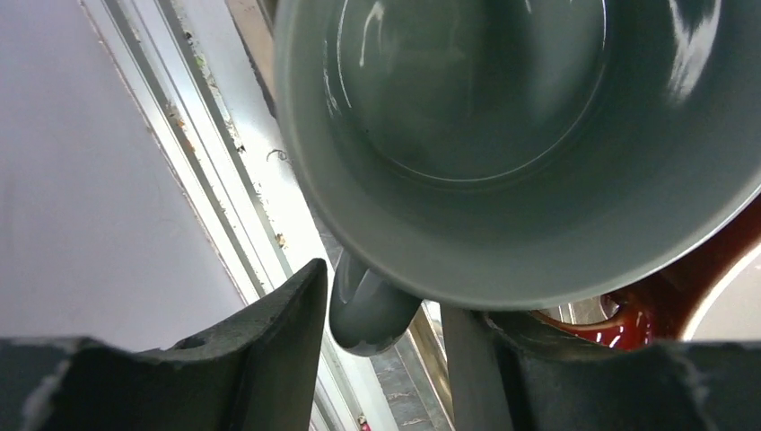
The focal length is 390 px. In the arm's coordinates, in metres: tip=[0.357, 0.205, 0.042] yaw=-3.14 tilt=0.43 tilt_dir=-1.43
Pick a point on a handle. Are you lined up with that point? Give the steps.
Handle: pixel (373, 310)
Going straight down, the gripper lands at: (381, 265)
Gap right in the picture ≈ 0.001 m
Gap up in the picture ≈ 0.016 m (measured parallel to the ground, though from here the point appears below the landing spot)
Picture right, in the arm's axes = (cos(yaw), sin(yaw)) = (cos(-3.14), sin(-3.14)) = (-1.000, -0.002)
Picture up, in the arm's axes = (-sin(yaw), cos(yaw)) = (0.002, -1.000)
Move = gap right × picture right + gap up × picture up = 0.001 × (-1.000, -0.002) + 0.016 × (0.002, -1.000) = (-0.001, -0.016) m
New position = tip + move = (0.357, 0.205) + (-0.001, -0.016) = (0.356, 0.189) m
Distance to move = √((-0.001)² + (-0.016)²) = 0.016 m
Lined up (within 0.02 m)? 0.016 < 0.02, so yes
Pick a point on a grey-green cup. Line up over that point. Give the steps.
Grey-green cup: pixel (521, 135)
Going straight down, the gripper lands at: (381, 265)
Gap right in the picture ≈ 0.042 m
Gap up in the picture ≈ 0.055 m
Picture right, in the arm's axes = (cos(yaw), sin(yaw)) = (cos(-3.14), sin(-3.14)) = (-1.000, -0.002)
Picture up, in the arm's axes = (-sin(yaw), cos(yaw)) = (0.002, -1.000)
Move = gap right × picture right + gap up × picture up = 0.042 × (-1.000, -0.002) + 0.055 × (0.002, -1.000) = (-0.042, -0.055) m
New position = tip + move = (0.357, 0.205) + (-0.042, -0.055) = (0.315, 0.150) m
Distance to move = √((-0.042)² + (-0.055)²) = 0.069 m
Lined up before moving (within 0.02 m)? 0.069 ≥ 0.02, so no
